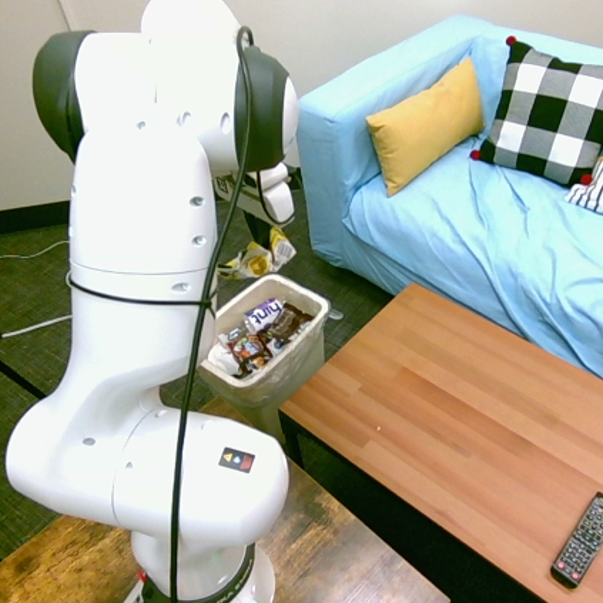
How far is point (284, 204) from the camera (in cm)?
98.2
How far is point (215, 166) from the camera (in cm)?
85.9
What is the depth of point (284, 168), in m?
0.963
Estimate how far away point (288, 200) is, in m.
0.985
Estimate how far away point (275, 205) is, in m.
0.970
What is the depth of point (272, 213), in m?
0.990
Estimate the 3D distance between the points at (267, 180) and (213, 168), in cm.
10.7
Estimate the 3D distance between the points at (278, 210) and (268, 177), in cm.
6.0
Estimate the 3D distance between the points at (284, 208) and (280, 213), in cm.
1.1
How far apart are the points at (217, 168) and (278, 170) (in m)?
0.123
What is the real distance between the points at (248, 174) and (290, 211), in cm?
9.7
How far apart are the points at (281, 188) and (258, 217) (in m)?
0.108
